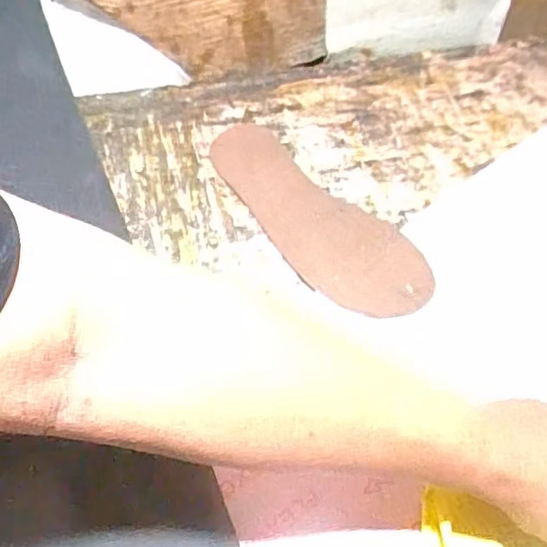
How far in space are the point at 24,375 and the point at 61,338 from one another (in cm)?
1.8

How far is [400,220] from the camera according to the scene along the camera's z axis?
1.725 feet

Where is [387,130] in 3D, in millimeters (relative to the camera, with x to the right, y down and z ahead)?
(116, -145, 576)

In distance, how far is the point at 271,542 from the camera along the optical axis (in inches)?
15.35

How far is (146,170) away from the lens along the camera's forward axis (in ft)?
1.796

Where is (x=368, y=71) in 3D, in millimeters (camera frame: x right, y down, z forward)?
(102, -218, 612)

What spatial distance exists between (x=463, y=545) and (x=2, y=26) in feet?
1.894

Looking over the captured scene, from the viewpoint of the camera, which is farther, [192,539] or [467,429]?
[192,539]

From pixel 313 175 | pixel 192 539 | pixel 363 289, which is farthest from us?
pixel 313 175

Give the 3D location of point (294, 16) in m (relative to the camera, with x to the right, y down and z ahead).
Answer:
(0.024, -0.284, 0.626)

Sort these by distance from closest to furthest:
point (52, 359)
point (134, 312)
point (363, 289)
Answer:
point (52, 359) → point (134, 312) → point (363, 289)

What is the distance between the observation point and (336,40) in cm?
68.5

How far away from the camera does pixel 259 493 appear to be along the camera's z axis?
1.320 ft

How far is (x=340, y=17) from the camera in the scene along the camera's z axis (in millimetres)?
653

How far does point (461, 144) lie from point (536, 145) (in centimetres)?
7.7

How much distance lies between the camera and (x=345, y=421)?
10.67 inches

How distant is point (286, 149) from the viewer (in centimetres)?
55.7

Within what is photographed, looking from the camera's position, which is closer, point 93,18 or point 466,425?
point 466,425

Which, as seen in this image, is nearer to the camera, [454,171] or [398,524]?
[398,524]

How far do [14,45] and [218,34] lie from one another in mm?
208

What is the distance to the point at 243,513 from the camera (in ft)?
1.298

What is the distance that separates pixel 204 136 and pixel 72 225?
1.158ft

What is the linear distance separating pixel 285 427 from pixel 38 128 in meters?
0.397
